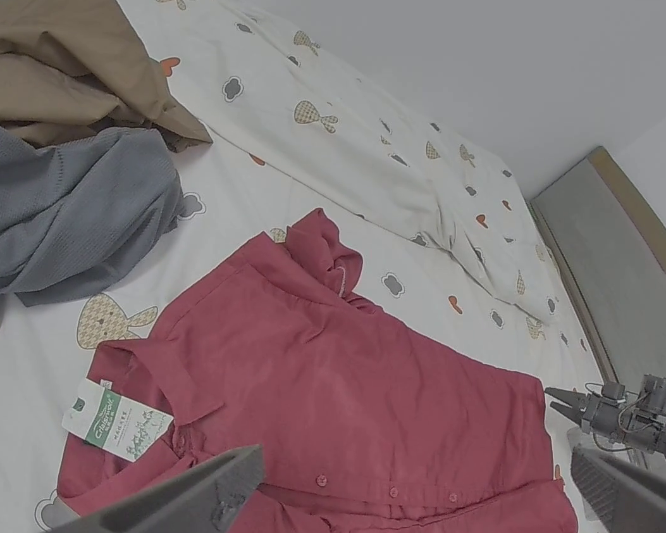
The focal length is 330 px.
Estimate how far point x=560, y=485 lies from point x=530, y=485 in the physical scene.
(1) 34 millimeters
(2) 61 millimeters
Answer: (2) 61 millimeters
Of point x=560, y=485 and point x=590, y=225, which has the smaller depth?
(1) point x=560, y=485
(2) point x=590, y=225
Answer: (1) point x=560, y=485
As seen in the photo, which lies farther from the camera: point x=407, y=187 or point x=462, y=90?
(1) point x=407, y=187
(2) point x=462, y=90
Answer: (2) point x=462, y=90
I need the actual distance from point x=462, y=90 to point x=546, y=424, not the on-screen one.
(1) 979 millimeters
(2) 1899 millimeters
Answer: (1) 979 millimeters
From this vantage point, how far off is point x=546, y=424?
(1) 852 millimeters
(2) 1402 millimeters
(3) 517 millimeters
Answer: (3) 517 millimeters
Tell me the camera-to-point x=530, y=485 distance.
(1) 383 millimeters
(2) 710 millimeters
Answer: (1) 383 millimeters
